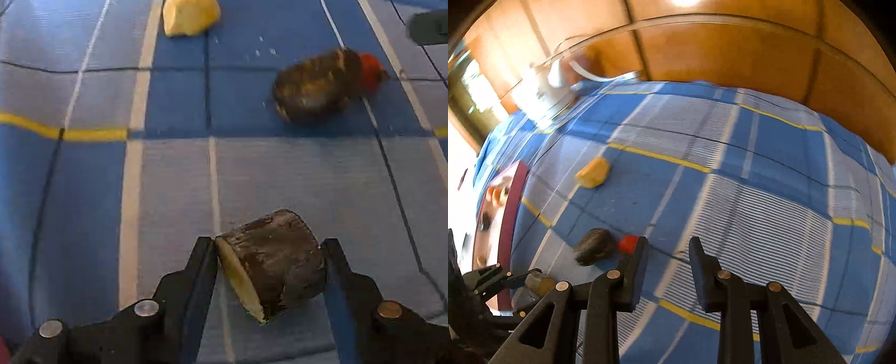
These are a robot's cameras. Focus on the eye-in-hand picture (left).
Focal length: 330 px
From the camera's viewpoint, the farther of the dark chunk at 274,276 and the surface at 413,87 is the surface at 413,87.
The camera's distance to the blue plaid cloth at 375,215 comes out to 0.15 metres.
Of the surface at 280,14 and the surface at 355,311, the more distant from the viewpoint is the surface at 280,14.
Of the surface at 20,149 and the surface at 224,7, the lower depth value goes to the surface at 20,149.
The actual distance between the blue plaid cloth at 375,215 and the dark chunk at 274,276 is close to 0.08 metres.
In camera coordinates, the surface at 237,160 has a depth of 0.16 metres.
